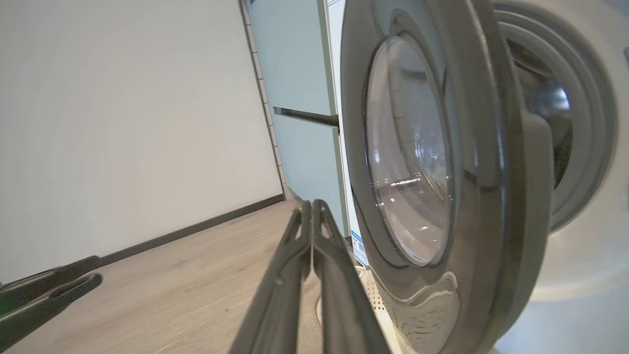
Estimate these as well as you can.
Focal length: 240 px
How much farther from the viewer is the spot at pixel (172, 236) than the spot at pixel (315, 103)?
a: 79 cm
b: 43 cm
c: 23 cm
b
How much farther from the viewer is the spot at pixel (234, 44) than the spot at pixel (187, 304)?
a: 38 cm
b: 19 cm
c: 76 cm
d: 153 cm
b
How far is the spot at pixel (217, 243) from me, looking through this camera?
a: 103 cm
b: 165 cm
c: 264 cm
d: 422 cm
a
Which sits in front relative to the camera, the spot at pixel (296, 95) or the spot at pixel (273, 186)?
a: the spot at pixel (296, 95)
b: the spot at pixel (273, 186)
a
